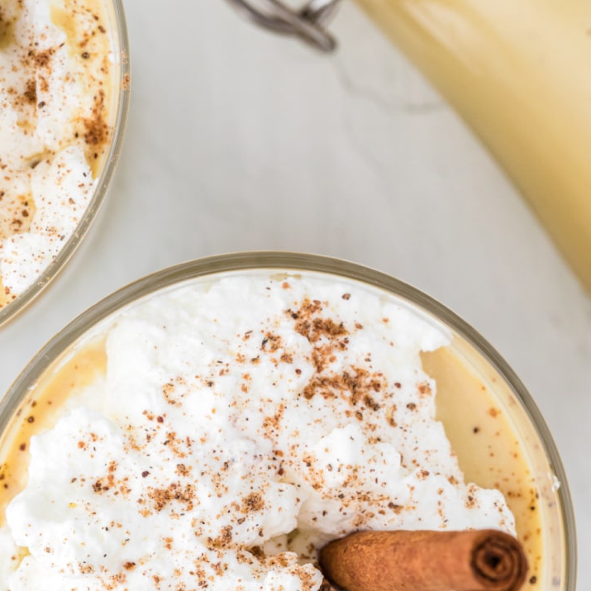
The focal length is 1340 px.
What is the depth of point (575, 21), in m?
0.181
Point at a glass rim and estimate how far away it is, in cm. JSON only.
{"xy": [110, 310], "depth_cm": 18.7}
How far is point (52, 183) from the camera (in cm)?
18.7
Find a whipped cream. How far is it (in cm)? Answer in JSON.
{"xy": [234, 555], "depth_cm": 17.5}
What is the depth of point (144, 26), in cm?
22.0
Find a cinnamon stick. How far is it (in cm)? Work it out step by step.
Pixel: (426, 562)
Endpoints: (319, 558), (526, 566)
Size in the image = sqrt((526 - 319)**2 + (566 - 558)**2) = 207 px
True size ~ 2.4 cm
Depth = focal length * true size / size in the image = 1340 * 2.4 / 207 = 15.5 cm
